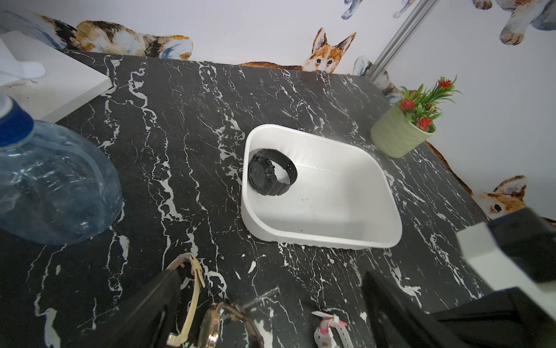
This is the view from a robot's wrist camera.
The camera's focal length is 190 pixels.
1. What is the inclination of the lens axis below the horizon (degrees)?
51°
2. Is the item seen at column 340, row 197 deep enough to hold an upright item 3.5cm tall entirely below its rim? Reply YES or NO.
YES
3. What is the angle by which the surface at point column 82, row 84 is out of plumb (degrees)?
87°
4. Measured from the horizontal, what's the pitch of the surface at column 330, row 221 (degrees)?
2°
